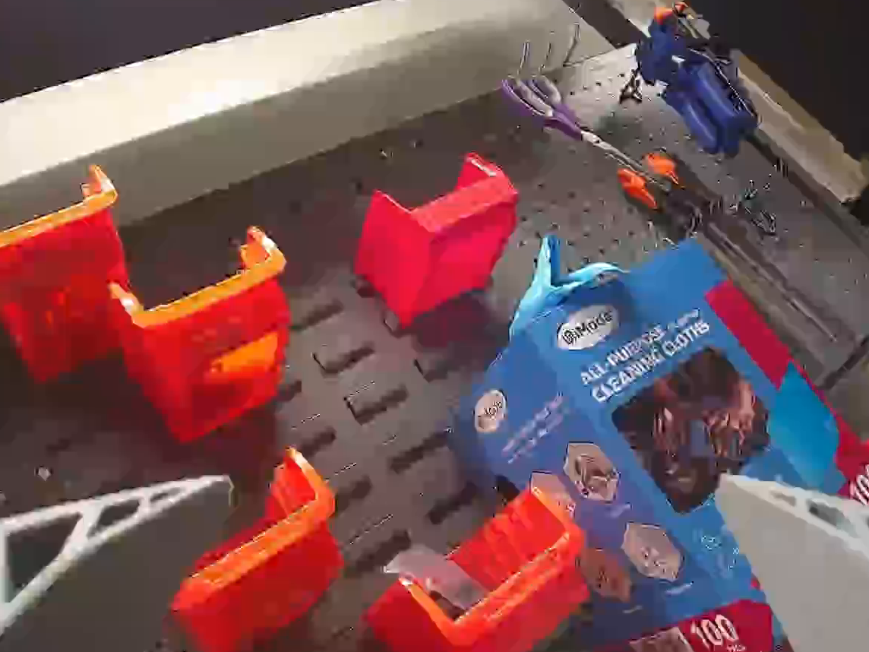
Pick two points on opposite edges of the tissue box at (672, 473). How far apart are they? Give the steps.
Real size ≈ 22.3 cm
Endpoints: (556, 304), (773, 619)
Size in pixels = √((773 - 556)² + (619 - 304)²) = 383 px
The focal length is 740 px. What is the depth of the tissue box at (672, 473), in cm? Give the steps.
Distance = focal length · real size / size in pixels = 740 · 22.3 / 383 = 43.1 cm
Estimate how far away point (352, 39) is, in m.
1.065
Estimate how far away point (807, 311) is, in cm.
81.9
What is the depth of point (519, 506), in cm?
46.2
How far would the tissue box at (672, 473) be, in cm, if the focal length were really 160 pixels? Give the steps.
Distance = focal length · real size / size in pixels = 160 · 22.3 / 383 = 9.3 cm
